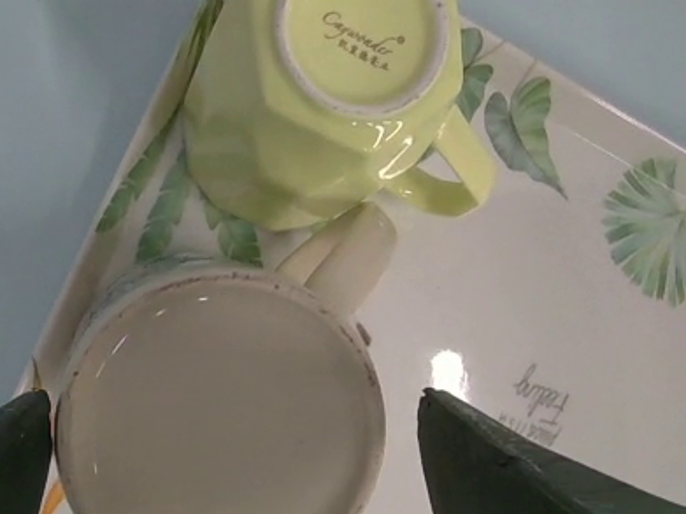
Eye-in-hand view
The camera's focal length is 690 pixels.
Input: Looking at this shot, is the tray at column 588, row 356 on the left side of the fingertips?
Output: no
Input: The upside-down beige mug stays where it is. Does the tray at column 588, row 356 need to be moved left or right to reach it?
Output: left
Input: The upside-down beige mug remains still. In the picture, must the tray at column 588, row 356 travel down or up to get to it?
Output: down
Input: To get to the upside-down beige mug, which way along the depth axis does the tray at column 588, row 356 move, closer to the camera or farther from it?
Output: closer
